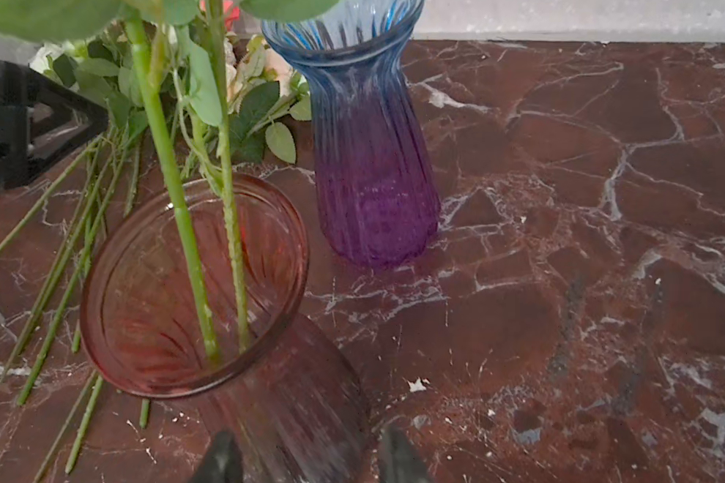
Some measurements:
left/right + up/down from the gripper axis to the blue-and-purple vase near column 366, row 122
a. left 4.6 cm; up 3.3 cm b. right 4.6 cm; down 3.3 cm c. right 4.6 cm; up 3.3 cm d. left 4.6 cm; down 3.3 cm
b.

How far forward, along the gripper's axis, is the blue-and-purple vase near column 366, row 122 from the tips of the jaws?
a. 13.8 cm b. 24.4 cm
b.

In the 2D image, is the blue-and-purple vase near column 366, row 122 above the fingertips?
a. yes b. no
a.

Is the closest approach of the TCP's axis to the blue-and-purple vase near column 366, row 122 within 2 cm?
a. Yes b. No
b.

